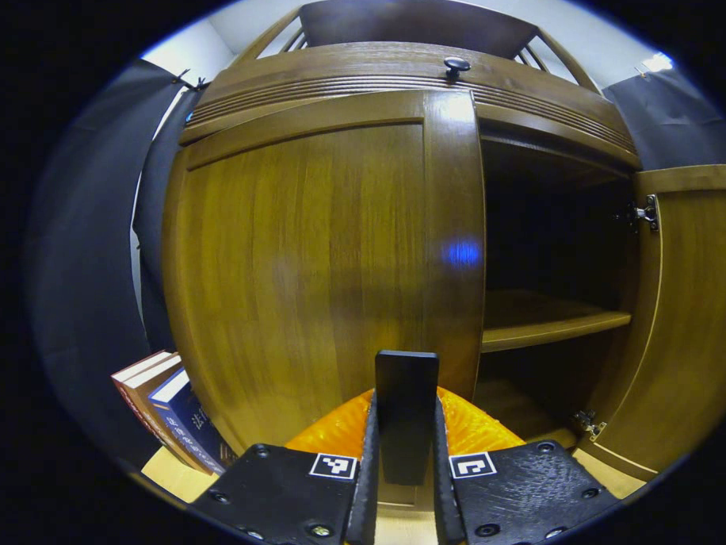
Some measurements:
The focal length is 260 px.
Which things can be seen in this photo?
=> A wooden cabinet with a drawer and doors, some books, dark fabric-like panels and a black and orange gripper are in view.
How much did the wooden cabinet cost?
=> The photo can't show what the cabinet cost, so I can't tell.
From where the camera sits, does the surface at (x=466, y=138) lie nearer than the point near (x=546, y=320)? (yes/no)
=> yes
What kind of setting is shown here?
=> It is an indoor space with pale walls and dark coverings on either side of the furniture.
